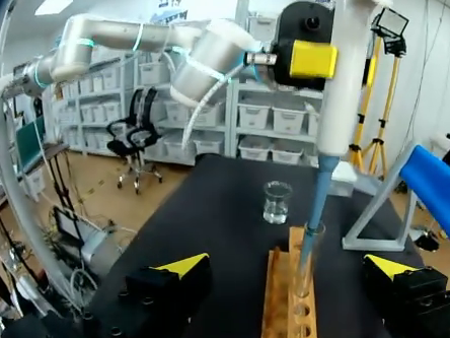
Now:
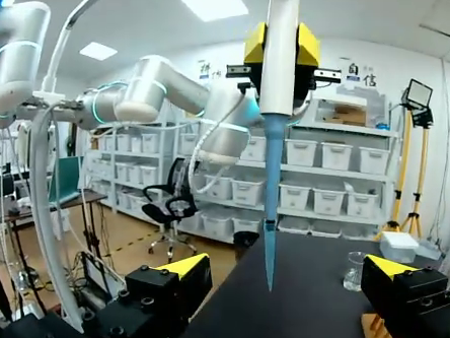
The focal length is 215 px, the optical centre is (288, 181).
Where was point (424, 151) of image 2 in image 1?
[393, 79]
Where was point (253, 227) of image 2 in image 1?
[215, 148]
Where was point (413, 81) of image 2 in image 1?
[386, 9]
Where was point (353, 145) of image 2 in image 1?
hidden
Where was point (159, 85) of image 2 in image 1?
[84, 42]
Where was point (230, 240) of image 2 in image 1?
[192, 162]
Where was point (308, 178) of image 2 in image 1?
[268, 97]
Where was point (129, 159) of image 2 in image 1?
[92, 100]
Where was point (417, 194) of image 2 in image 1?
[382, 120]
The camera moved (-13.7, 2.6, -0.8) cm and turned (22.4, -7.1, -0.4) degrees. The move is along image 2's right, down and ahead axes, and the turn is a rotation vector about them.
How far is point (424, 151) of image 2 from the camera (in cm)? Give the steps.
In image 1: (393, 79)
Lens distortion: too large to triangulate
Depth by eye ~ 180.1 cm
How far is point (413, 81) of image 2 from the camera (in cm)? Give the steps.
In image 1: (386, 9)
Lens distortion: too large to triangulate
Depth by eye ~ 142.7 cm
